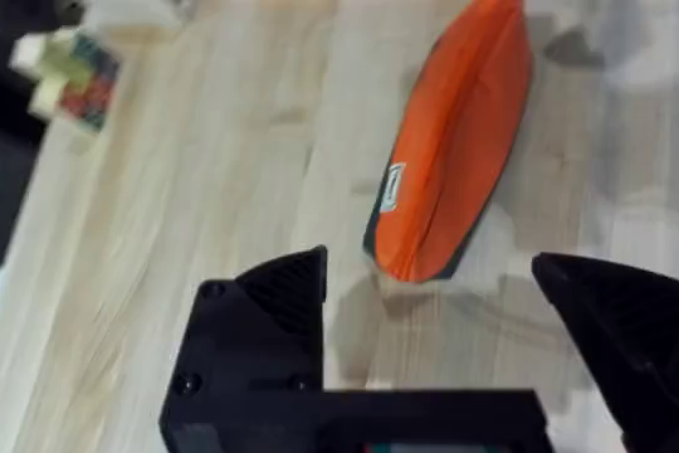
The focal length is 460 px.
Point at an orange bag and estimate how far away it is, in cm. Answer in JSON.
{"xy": [463, 113], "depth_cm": 30.0}
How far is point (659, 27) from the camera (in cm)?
37.0
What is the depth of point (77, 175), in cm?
48.8
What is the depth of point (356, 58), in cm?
43.3
